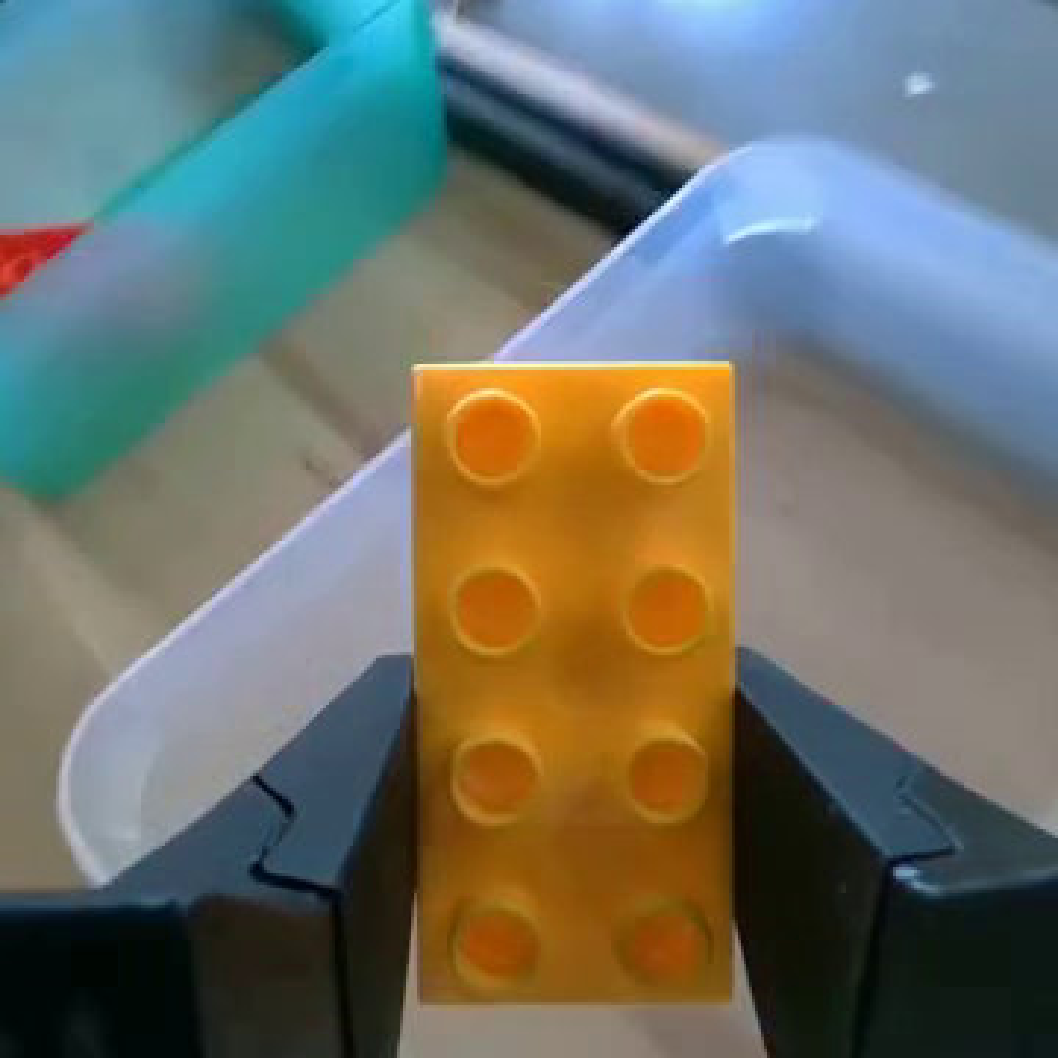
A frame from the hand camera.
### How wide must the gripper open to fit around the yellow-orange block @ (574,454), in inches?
1.1 in

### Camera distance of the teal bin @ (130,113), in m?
0.339 m

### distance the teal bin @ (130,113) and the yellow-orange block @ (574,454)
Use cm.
31.5 cm

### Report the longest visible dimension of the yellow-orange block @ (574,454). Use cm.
5.9 cm

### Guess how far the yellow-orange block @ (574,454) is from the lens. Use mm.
89 mm

